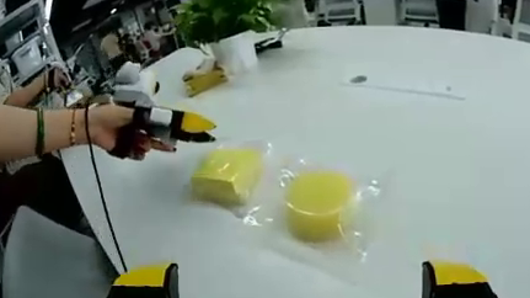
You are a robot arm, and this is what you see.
> With y measured upward from the image's bottom edge, is the y of the plant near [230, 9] greater than the y of the square yellow block near [225, 180]?
Options: no | yes
yes
> If the gripper traveled in a straight line from the camera to each object, which trip would be shorter, the square yellow block near [225, 180] or the plant?
Options: the plant | the square yellow block
the square yellow block
> Suppose a radar at the camera lens pinged once. Would the echo off the square yellow block near [225, 180] arrive before the echo off the plant?
Options: yes | no
yes
